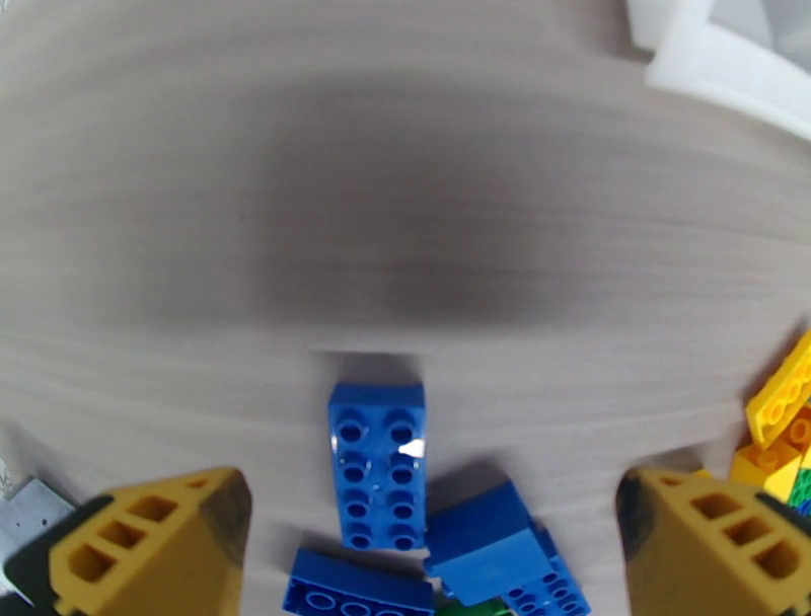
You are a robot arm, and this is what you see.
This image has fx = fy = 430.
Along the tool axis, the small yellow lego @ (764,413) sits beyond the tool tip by 4.7 cm.
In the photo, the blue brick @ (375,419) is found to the left of the gripper.
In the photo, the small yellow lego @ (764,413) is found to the right of the gripper.
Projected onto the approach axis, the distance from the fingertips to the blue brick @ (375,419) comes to 4.0 cm.
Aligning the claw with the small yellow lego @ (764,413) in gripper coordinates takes 16.8 cm right and 3.7 cm down.
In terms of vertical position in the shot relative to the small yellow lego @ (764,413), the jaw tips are further down.
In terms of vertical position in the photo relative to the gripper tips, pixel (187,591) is further down.
